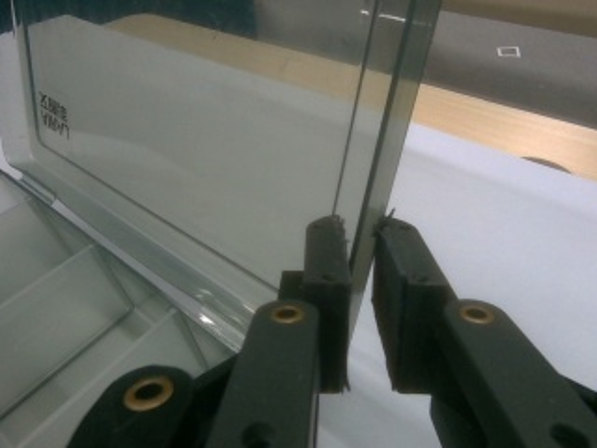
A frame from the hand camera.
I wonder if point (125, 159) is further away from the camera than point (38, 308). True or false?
true
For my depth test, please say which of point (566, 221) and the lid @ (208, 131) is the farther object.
point (566, 221)
